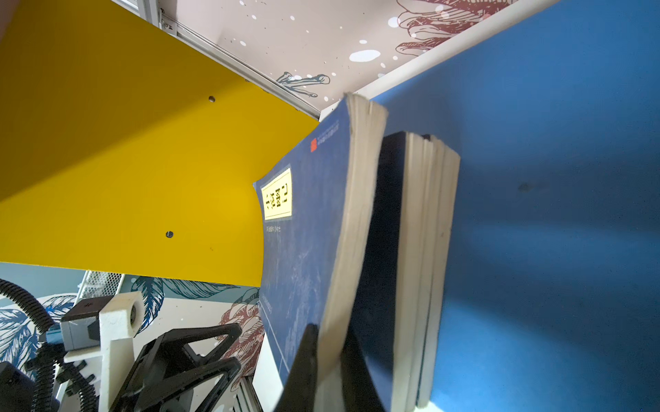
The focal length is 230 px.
Question: Is the book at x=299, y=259 at a distance of at most 3 centimetres from the gripper's fingertips, in a straight line? Return a boolean.
Answer: False

Question: can you tell me if the yellow label is down or up from the book in the picture?
Answer: Up

Question: Lateral alignment with the yellow label: which direction should the gripper move?
Answer: Left

Question: If the gripper picked up the yellow label, would it bring it closer to the camera or farther from the camera to place it at the book?
Answer: Closer

